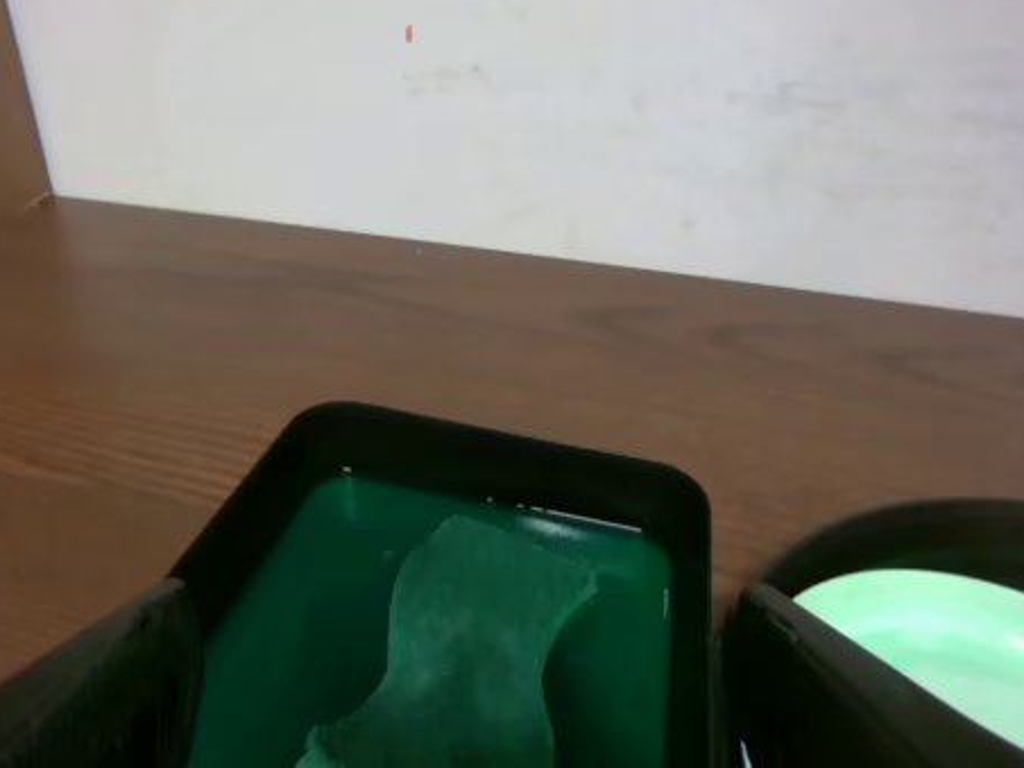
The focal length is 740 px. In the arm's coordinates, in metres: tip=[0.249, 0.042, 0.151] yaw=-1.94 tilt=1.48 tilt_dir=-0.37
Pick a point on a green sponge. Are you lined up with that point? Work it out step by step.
Green sponge: pixel (488, 599)
Spot straight below the gripper: below the picture
Offset right in the picture ≈ 0.016 m
Offset up in the picture ≈ 0.122 m
Picture right, in the arm's axes = (cos(yaw), sin(yaw)) = (cos(-1.94), sin(-1.94)) = (-0.361, -0.933)
Picture up, in the arm's axes = (-sin(yaw), cos(yaw)) = (0.933, -0.361)
Move = offset right · picture right + offset up · picture up = 0.016 · (-0.361, -0.933) + 0.122 · (0.933, -0.361) = (0.108, -0.059) m
New position = tip + move = (0.249, 0.042) + (0.108, -0.059) = (0.357, -0.017) m
Length of the move = √(0.108² + (-0.059)²) = 0.123 m
Lined up (within 0.02 m)? 0.123 ≥ 0.02, so no
